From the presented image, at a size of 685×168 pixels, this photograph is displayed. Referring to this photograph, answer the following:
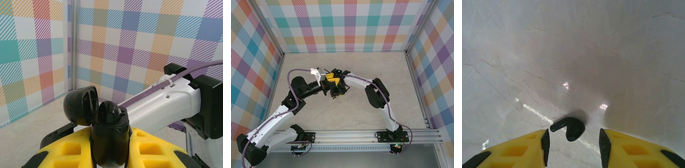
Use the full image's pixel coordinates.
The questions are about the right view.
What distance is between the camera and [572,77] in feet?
0.310

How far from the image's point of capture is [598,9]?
7.3 centimetres

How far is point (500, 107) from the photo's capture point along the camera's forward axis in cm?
13.6

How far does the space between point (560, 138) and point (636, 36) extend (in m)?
0.099

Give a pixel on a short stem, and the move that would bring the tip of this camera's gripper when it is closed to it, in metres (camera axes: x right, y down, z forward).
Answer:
[569, 127], offset (-0.003, -0.003, 0.007)

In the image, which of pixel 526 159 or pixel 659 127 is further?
pixel 659 127

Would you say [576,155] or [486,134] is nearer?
[576,155]

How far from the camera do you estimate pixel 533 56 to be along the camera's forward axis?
0.099 meters

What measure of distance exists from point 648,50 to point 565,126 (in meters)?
0.076

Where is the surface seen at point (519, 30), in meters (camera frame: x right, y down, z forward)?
(-0.037, -0.037, 0.096)

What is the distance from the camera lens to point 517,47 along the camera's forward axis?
0.334 feet

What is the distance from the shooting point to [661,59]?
0.234 ft

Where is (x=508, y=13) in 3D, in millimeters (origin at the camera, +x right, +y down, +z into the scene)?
(-43, -49, 94)

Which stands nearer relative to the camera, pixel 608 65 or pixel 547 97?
pixel 608 65

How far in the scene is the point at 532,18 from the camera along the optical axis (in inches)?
3.49

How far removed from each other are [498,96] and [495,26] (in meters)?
0.064

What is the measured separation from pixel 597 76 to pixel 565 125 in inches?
1.81

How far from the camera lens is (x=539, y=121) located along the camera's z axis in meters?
0.123
